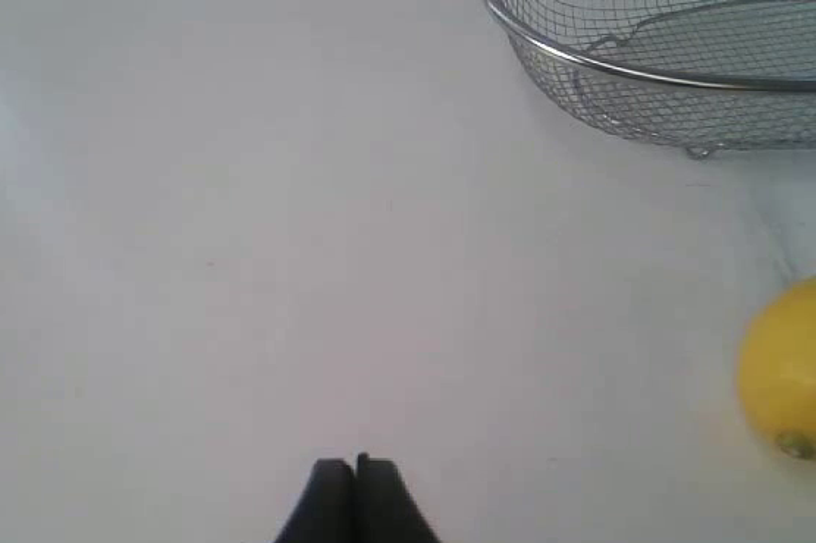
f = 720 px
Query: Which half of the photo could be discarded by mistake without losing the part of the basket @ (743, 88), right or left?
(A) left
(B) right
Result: A
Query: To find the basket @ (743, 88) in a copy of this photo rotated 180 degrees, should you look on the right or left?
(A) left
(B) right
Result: A
